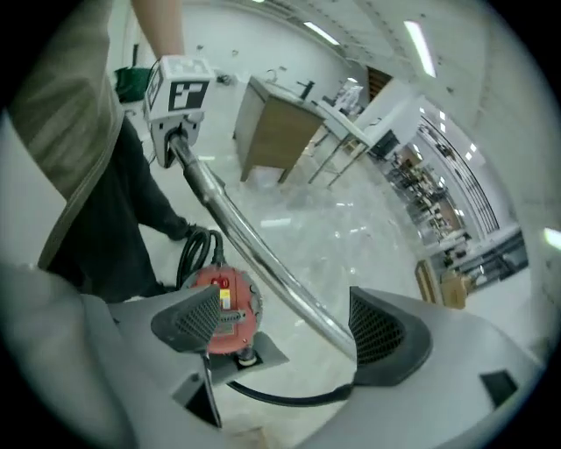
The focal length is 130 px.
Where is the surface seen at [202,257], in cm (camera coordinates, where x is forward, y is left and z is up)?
(56.5, 37.8, -15.6)

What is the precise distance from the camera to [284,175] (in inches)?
51.01

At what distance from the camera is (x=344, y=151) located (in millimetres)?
3144

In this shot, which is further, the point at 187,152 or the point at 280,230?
the point at 280,230

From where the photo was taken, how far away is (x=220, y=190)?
0.549 feet

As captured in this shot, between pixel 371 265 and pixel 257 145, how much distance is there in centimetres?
173.0

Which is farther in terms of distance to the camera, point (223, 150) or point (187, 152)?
point (223, 150)

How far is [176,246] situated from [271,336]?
80.9 centimetres

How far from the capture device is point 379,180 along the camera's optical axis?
2.994 meters

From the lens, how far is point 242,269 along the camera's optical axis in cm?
81.8

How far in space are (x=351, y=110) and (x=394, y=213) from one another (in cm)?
367.4

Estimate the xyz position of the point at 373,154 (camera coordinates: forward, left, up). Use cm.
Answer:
(329.5, -279.6, 212.5)

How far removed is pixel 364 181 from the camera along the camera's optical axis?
102.99 inches

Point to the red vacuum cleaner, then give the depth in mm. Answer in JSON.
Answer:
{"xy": [230, 302], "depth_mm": 351}

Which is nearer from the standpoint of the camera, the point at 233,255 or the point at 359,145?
the point at 233,255

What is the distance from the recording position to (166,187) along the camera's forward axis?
0.819 metres

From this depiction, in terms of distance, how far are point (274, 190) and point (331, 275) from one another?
95.8 cm

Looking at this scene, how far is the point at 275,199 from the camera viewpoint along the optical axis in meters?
1.231
